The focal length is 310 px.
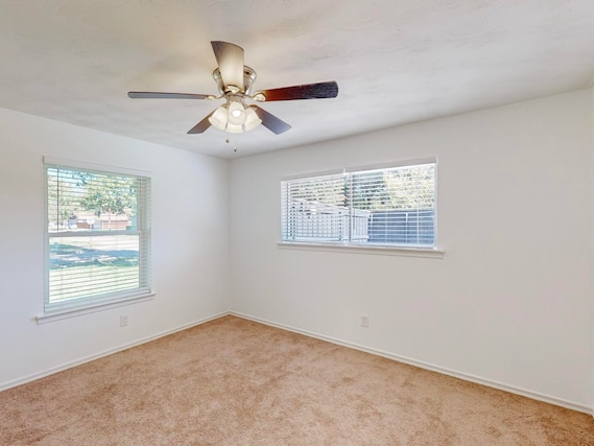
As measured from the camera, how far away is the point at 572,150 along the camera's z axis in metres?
2.24

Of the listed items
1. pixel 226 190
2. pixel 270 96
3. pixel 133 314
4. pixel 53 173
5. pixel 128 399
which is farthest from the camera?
pixel 226 190

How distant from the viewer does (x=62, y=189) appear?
2.97m

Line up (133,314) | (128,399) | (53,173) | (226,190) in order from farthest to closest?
(226,190)
(133,314)
(53,173)
(128,399)

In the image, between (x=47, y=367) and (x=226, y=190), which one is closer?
(x=47, y=367)

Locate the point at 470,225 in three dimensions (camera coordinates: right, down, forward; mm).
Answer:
(1493, 16, 2660)

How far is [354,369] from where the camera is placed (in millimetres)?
2886

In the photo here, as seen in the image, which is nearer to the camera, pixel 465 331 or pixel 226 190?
pixel 465 331

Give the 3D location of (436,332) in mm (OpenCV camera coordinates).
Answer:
(1290, 1008, 2846)

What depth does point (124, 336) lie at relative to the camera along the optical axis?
3.40 metres

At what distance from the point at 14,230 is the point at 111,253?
2.93 ft

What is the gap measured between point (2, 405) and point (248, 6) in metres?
3.22

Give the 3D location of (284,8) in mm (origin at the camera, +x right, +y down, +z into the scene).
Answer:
(-54, -936, 1348)

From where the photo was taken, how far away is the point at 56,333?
2.88 meters

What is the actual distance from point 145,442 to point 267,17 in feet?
8.23

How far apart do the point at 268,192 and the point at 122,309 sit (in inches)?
86.2

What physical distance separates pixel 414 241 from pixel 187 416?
7.92 feet

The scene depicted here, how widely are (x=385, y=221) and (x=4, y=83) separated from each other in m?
3.24

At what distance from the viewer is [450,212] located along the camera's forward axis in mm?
2763

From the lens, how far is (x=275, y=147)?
3.85 meters

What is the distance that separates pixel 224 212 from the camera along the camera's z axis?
457 cm

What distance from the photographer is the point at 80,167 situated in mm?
3036

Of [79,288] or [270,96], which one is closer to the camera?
[270,96]
